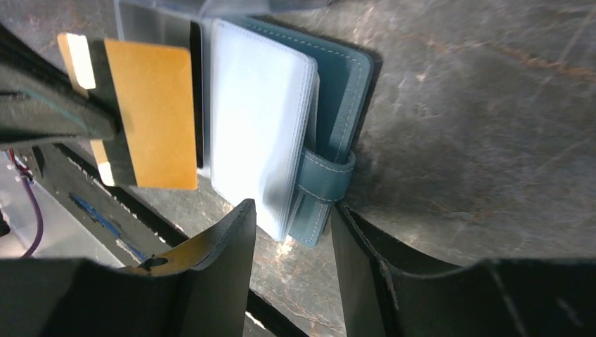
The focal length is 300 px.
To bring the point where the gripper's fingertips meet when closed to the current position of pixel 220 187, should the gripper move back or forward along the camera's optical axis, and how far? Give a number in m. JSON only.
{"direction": "forward", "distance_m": 0.032}

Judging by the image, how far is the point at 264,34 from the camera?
0.422 feet

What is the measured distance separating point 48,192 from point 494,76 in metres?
0.535

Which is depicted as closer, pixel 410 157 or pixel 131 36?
pixel 410 157

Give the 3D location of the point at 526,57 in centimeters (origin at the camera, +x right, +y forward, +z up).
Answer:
(6.8, 8.9, 3.3)

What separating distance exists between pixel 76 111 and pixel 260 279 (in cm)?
15.6

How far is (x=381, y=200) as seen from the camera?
0.450 ft

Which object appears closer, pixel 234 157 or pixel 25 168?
pixel 234 157

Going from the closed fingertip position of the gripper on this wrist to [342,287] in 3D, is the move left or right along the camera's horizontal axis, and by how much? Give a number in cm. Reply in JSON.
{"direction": "right", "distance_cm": 1.9}

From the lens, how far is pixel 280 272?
20.5 cm

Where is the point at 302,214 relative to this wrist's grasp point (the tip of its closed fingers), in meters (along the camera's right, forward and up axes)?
(0.004, 0.004, -0.006)

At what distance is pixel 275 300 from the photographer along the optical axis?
224 mm

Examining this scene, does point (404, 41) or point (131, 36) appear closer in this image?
point (404, 41)

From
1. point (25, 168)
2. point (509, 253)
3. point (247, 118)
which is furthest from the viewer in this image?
point (25, 168)

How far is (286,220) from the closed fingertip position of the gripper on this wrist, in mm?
11

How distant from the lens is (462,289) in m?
0.039

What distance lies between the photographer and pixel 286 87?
0.397ft

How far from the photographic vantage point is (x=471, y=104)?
102mm

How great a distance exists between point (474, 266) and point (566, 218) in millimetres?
94

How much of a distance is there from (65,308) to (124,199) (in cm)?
31.4

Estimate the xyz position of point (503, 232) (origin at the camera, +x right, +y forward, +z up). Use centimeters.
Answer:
(7.8, 11.4, -2.4)

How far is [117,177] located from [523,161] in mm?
190

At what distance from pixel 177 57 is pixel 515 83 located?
0.130 m

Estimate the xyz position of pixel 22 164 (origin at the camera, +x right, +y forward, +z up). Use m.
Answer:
(-0.416, 0.456, 0.008)

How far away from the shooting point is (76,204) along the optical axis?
1.225 feet

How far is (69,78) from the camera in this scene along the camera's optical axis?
0.137m

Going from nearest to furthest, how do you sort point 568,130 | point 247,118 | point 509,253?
1. point 568,130
2. point 509,253
3. point 247,118
